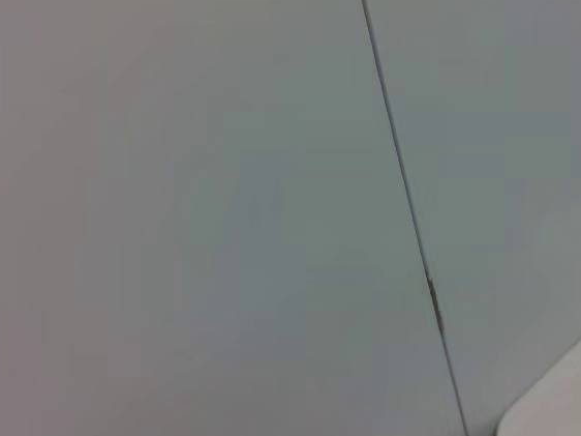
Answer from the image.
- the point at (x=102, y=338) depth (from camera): 12.1 inches.
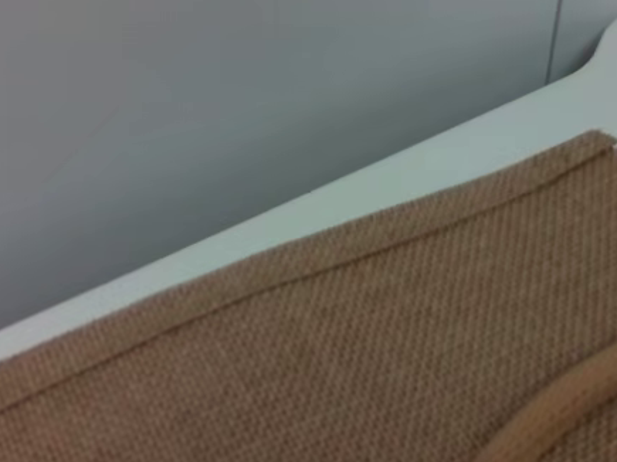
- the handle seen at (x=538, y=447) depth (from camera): 9.6 inches.
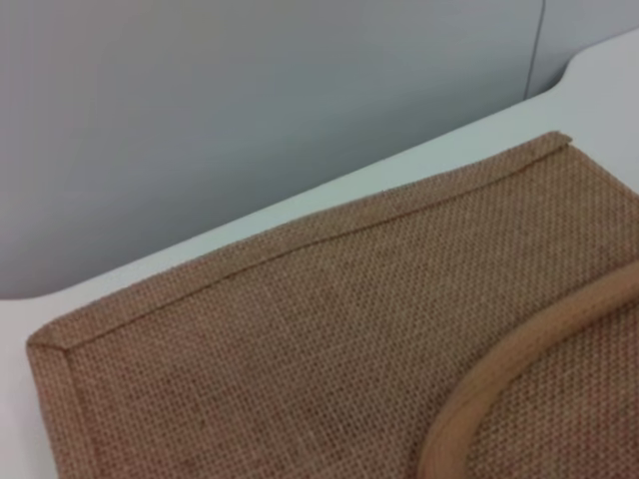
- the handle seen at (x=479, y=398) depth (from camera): 8.7 inches.
